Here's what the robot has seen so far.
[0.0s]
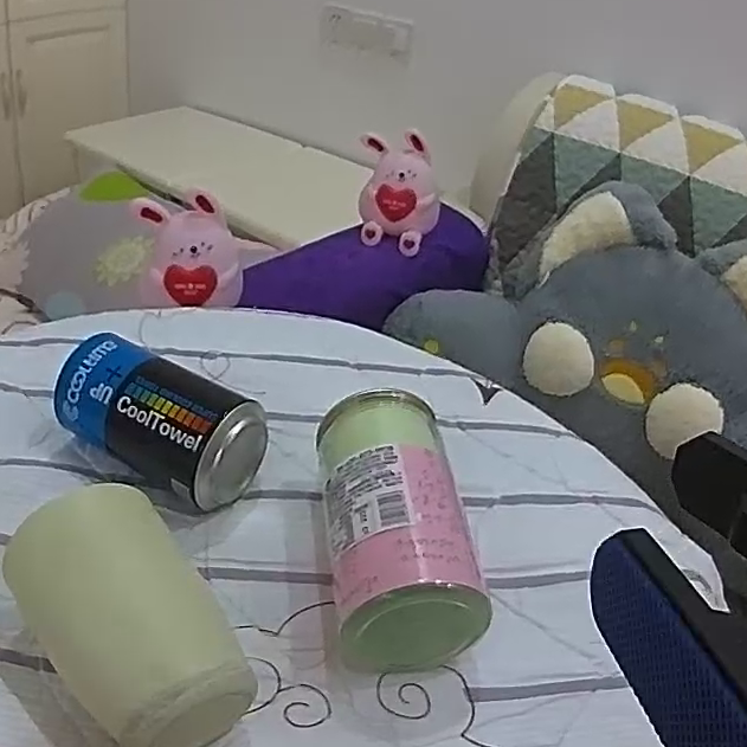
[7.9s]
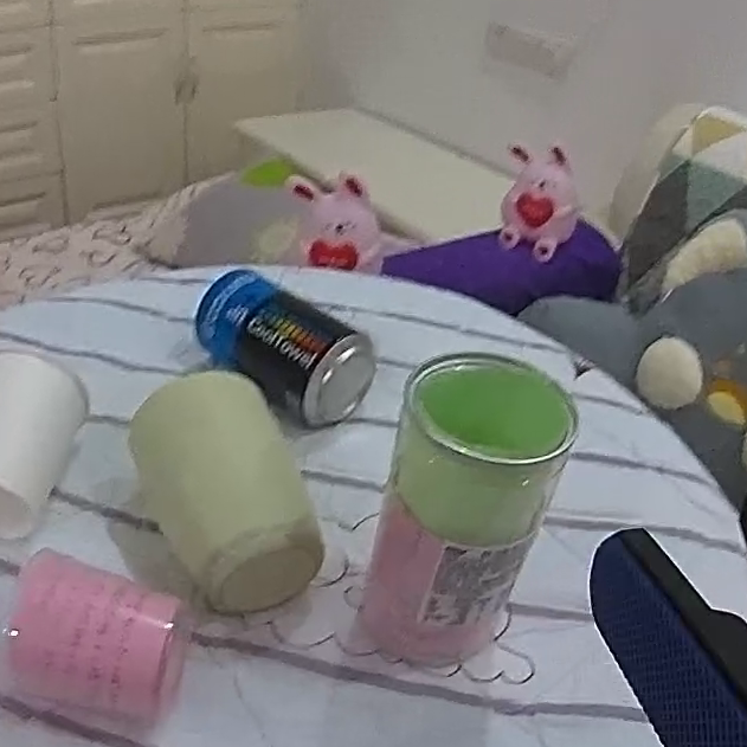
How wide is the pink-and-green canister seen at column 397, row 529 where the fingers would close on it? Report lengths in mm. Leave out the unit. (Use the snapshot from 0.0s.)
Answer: 64
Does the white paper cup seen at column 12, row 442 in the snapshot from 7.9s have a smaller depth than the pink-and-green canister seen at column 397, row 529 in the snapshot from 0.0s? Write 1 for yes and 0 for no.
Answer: 0
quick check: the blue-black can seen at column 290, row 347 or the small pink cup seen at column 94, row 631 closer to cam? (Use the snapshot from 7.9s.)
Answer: small pink cup
